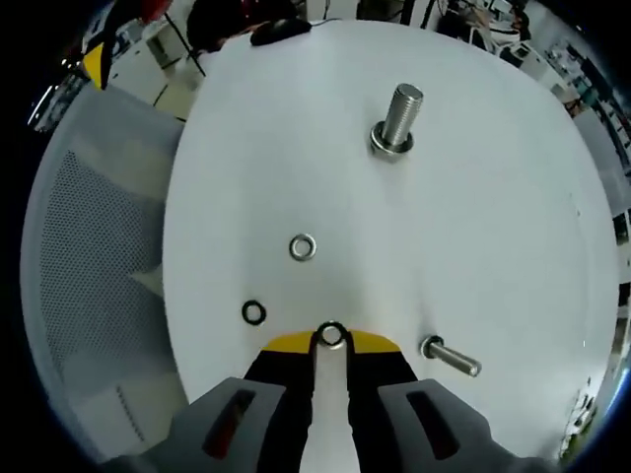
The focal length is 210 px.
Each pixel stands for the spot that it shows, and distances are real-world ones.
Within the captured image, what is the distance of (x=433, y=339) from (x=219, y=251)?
17.2 cm

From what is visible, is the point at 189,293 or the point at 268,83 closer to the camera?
the point at 189,293

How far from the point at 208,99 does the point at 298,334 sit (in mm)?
279

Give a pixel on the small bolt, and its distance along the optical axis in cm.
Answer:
[450,356], 9.5 cm

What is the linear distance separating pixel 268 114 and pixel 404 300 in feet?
0.667

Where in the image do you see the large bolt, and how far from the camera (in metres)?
[397,120], 0.118 metres

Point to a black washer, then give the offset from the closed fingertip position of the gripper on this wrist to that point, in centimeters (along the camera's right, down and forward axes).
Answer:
[253,312], offset (-5.3, -1.1, 1.2)

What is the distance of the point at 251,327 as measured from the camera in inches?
5.31

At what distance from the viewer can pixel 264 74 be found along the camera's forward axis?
19.4 centimetres

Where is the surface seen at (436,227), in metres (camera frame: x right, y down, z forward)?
(0.087, -0.011, 0.145)

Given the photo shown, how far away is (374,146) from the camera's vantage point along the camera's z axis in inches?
5.82

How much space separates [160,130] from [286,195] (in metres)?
0.190

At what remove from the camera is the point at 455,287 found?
5.31 inches

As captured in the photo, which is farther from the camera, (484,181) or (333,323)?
(484,181)

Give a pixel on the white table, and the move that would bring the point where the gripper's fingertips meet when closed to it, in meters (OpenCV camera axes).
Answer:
[493, 226], offset (0.150, -0.076, 0.018)

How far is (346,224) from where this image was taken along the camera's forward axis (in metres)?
0.148

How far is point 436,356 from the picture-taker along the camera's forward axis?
4.41 inches

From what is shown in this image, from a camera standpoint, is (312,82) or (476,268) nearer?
(476,268)

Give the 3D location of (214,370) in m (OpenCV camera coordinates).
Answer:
(-0.086, 0.102, 0.128)

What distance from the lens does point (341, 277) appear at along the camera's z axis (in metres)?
0.140

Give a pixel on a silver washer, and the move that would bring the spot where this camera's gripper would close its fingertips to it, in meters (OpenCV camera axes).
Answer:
(303,246), offset (-0.018, -0.058, 0.020)

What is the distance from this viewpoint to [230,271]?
0.144 metres
